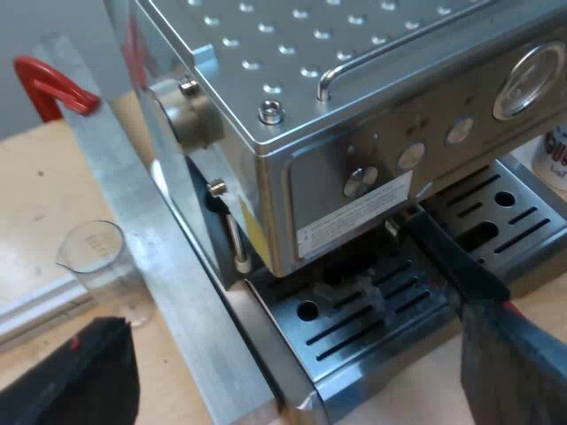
The handle at 443,252 appears at a camera distance of 31.5 cm.
From the coffee machine at 354,88 to the wooden table at 35,195 it is 50.4 cm.
Measured point to point, the drip tray at 372,381 and the spot at pixel 415,75 are 28.9 cm apart.
Relative to the camera, the drip tray at 372,381 sits at a depth of 43.9 cm.
The range from the camera to the wooden table at 35,195 is 61.0 cm.
